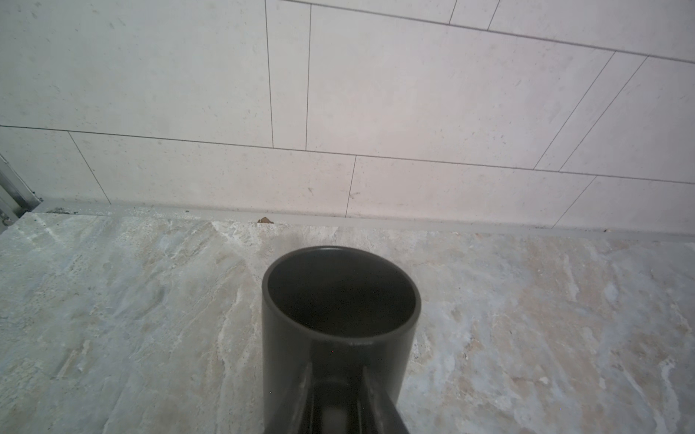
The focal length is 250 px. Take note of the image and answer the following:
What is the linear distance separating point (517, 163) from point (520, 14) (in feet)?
0.510

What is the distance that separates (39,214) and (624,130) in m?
0.679

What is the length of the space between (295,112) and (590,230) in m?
0.491

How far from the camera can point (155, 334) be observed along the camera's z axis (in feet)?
0.617

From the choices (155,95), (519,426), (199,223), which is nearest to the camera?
(519,426)

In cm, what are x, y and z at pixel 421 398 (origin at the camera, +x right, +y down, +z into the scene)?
(5.7, 13.1, 18.7)

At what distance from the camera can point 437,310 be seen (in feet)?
0.809

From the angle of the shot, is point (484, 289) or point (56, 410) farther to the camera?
point (484, 289)

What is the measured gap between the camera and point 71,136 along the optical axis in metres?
0.253

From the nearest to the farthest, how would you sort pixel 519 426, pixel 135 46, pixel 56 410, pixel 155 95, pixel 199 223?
pixel 56 410
pixel 519 426
pixel 135 46
pixel 155 95
pixel 199 223

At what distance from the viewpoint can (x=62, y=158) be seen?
26.5 centimetres

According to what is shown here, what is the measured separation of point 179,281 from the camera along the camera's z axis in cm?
22.5

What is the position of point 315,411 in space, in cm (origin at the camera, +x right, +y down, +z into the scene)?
(-1.1, 6.2, 8.0)

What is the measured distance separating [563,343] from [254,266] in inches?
12.28

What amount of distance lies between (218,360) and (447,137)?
31.3 centimetres

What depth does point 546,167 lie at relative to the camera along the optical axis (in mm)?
345

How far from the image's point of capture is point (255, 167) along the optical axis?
0.982ft

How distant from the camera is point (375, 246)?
0.295 m

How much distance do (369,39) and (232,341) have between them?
0.274m

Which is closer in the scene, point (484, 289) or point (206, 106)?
point (206, 106)

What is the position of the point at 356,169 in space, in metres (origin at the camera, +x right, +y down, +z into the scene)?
(0.009, -0.054, 0.315)

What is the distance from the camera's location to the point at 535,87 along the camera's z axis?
281 millimetres

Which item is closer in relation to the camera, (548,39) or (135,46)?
(135,46)
